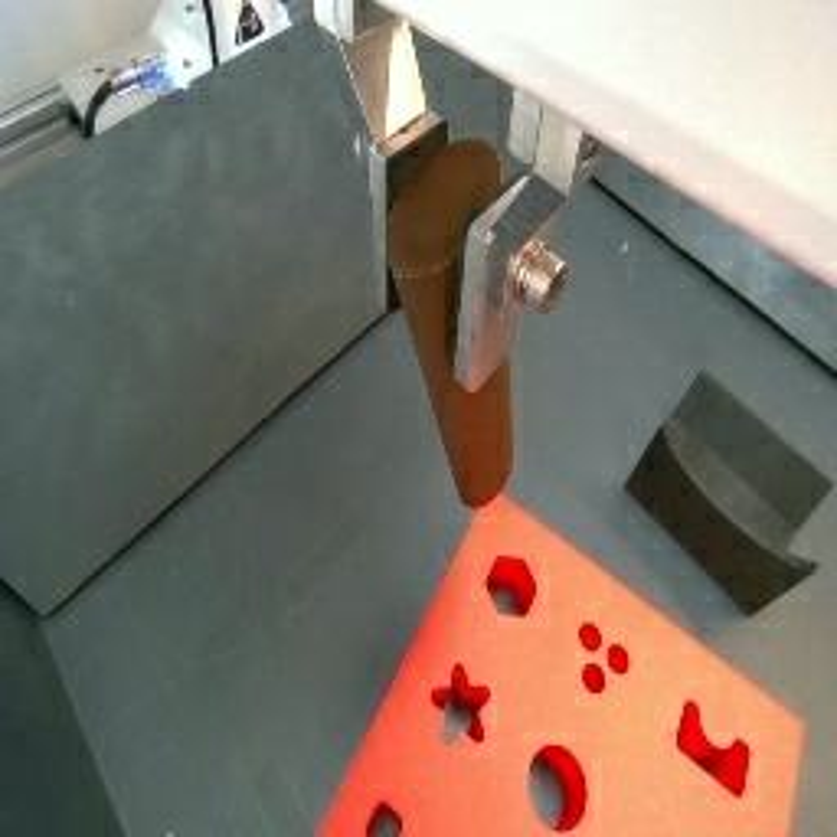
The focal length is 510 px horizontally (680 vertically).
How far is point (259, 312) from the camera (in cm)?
44.4
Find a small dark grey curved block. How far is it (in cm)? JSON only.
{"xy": [720, 482], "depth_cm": 44.4}
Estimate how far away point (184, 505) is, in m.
0.429
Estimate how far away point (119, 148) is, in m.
0.378
